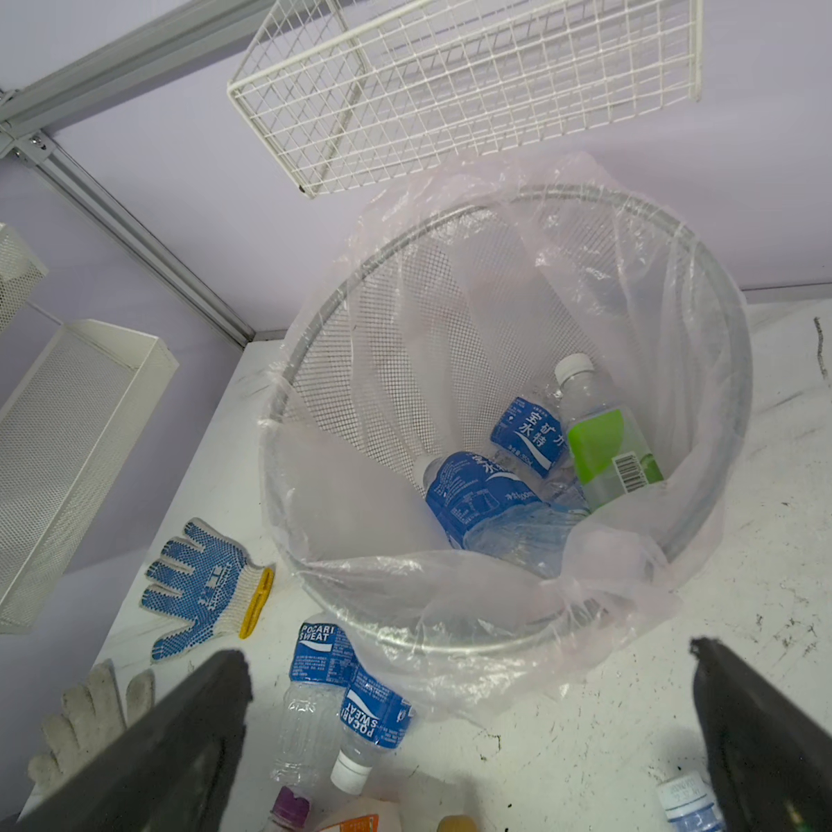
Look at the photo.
Along the tool axis, the green bottle at <607, 443> sits beyond the tool tip by 230 mm.
To line the gripper up with the white cap at <575, 362>, it needs to move 95 mm to the right.
The lateral shift required before the jaws line up with the green bottle at <607, 443> is 109 mm to the right.
In the pointing direction, the distance still to close between the jaws and the white cap at <575, 362> is 291 mm.
